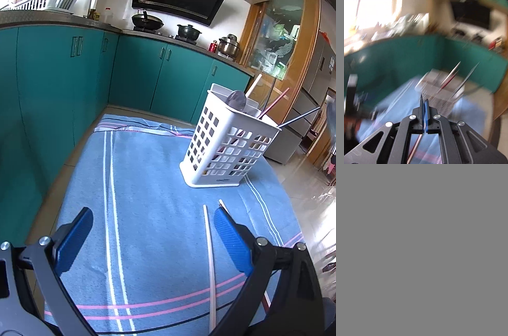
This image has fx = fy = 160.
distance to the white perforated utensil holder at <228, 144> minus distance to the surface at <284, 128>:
-1.160 m.
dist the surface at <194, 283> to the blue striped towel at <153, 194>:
0.151 m.
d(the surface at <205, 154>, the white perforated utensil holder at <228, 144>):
0.039 m.
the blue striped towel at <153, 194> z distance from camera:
0.252 m.
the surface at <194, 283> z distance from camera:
0.165 m.
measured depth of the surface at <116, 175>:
0.254 m.
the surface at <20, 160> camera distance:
0.356 m.
